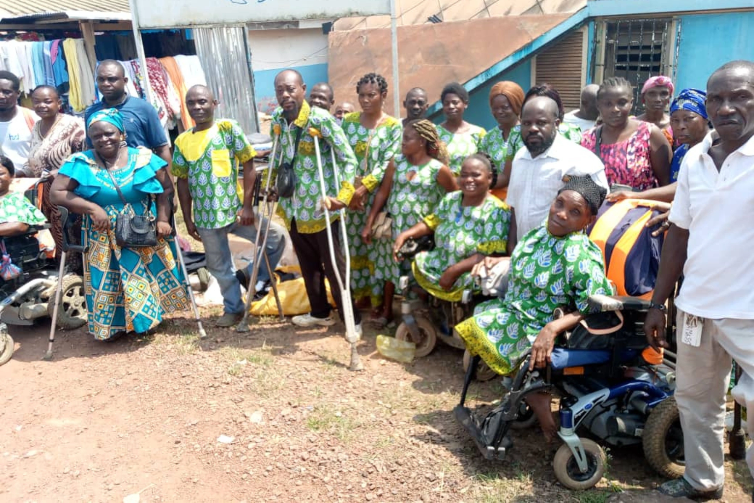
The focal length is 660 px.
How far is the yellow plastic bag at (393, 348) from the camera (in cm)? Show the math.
Endpoints: (375, 344), (414, 355)
Real size ≈ 31.0 cm
Apparent size = √((414 − 375)² + (355 − 344)²) = 41 px
Depth = focal length × real size ÷ apparent size = 660 × 31.0 ÷ 41 = 499.0 cm
